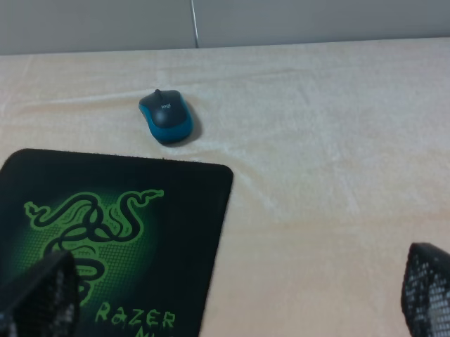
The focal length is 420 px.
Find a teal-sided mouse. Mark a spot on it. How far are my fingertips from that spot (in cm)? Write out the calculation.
Where the fingertips would meet: at (240, 280), depth: about 12.0 cm
Teal-sided mouse: at (166, 116), depth: about 50.7 cm
Ahead = object depth - fingertip depth = 50.7 - 12.0 = 38.7 cm
Right of the fingertips: about -7.3 cm
Down from the fingertips: about -9.7 cm
Straight-line distance = sqrt(ahead^2 + right^2 + down^2) = sqrt(38.7^2 + (-7.3)^2 + (-9.7)^2) = 40.6 cm
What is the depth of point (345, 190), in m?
0.465
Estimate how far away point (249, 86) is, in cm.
59.4
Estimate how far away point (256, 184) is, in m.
0.476
